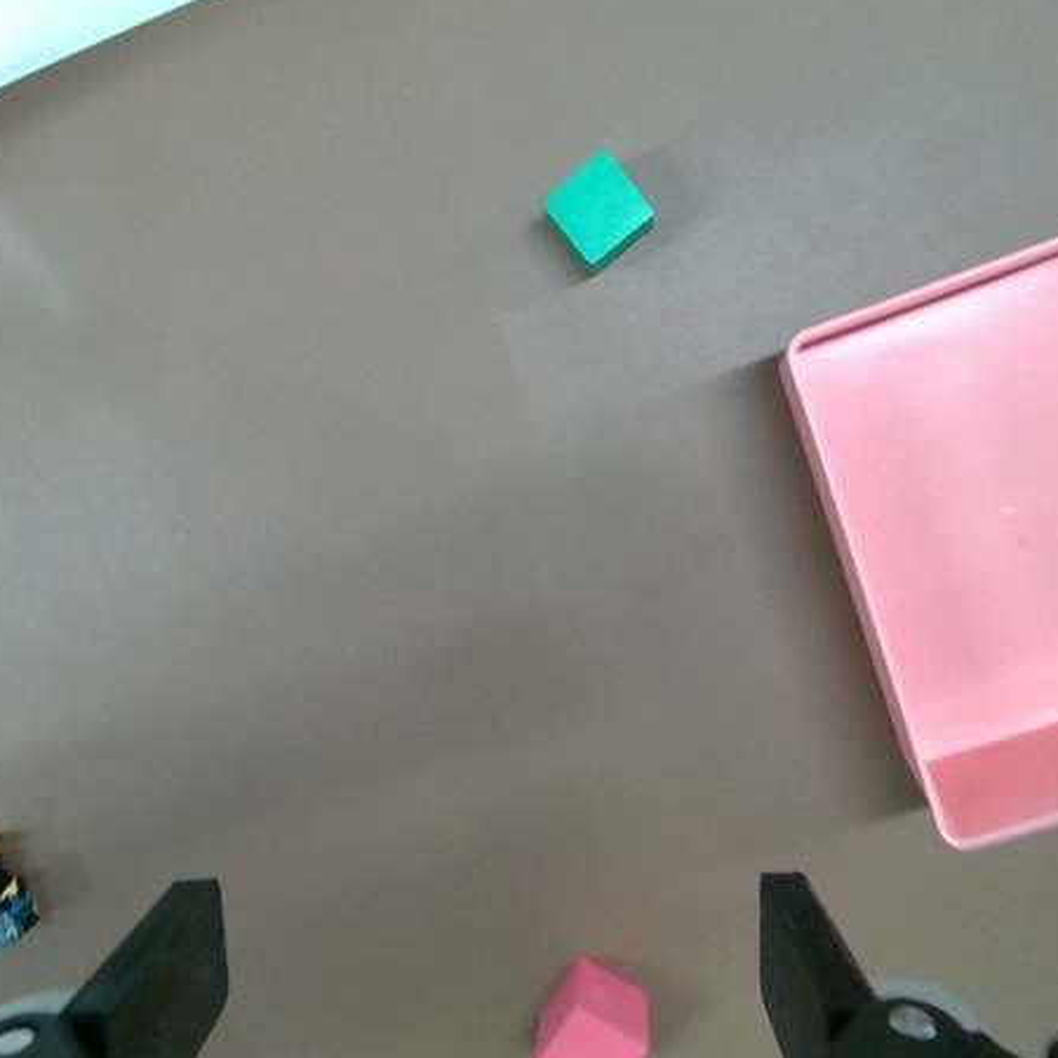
Edge to edge, the green cube spans 0.049 m.
The green cube appears at a camera distance of 0.538 m.
The estimated depth of the pink bin from the camera is 0.588 m.
